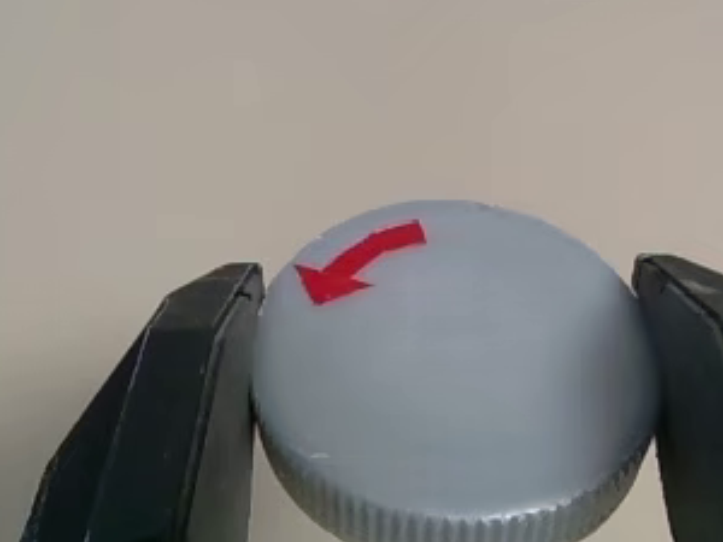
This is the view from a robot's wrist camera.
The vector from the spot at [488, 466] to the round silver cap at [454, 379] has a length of 0.4 in.
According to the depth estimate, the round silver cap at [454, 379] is 4.3 in from the camera.
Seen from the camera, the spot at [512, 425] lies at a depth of 4.2 in.
